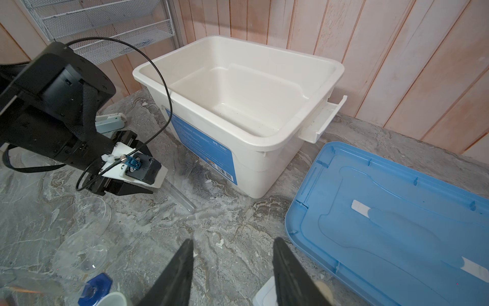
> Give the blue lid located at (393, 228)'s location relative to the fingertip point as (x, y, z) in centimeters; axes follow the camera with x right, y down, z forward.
(25.7, 6.7, 17.7)
